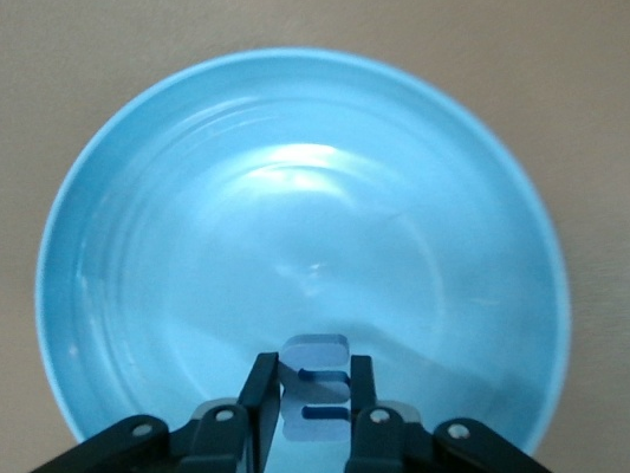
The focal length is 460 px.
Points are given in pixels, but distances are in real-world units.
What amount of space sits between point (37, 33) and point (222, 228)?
0.11 m

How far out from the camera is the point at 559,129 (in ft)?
0.56

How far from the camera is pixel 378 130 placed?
0.17 meters

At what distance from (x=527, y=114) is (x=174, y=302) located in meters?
0.16

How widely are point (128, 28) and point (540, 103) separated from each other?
16.8 centimetres

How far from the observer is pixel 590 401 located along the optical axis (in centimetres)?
18.3

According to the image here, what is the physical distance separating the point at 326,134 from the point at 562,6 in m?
0.10

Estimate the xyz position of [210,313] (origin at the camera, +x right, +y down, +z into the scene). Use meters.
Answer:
(-0.044, 0.032, 0.196)

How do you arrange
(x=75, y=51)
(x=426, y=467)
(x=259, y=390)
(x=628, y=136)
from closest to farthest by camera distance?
(x=426, y=467) → (x=259, y=390) → (x=628, y=136) → (x=75, y=51)

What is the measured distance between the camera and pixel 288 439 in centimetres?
15.4

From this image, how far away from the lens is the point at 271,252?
0.19 metres

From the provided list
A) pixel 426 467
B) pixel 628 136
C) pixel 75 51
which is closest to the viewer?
pixel 426 467

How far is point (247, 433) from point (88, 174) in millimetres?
117

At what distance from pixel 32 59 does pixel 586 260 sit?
9.59 inches

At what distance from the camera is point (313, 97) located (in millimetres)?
169

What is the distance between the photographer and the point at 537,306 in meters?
0.16

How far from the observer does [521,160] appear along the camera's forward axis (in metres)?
0.17

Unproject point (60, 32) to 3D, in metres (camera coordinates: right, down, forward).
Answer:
(-0.106, -0.085, 0.194)

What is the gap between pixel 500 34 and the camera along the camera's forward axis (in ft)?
0.55

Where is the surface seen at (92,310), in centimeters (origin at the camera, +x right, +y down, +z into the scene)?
(-9.1, 3.0, 19.4)

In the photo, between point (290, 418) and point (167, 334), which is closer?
point (290, 418)

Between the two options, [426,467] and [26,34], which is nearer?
[426,467]

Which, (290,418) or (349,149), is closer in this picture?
(290,418)
